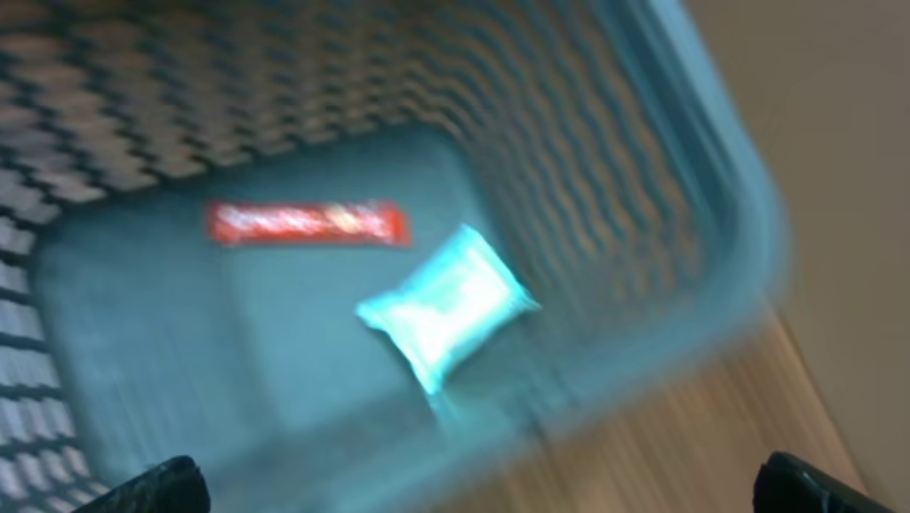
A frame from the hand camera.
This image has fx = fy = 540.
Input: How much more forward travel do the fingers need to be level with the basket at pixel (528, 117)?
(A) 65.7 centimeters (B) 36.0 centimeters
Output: B
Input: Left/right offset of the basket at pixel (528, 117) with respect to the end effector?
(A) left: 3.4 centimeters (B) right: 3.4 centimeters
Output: B
